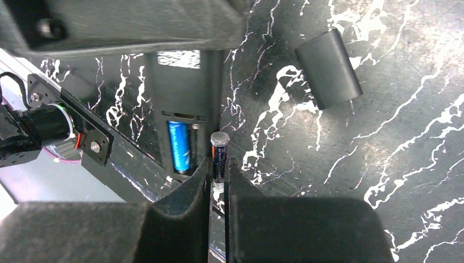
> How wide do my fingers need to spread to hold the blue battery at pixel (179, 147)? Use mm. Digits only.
11
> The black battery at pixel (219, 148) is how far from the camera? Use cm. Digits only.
12.9
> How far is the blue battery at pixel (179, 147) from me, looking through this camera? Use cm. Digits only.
14.4
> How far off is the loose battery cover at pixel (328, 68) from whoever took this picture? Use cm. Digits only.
21.0
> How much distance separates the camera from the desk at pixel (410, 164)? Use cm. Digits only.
21.5
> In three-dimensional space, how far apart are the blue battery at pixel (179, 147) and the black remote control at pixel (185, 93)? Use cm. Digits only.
3.9
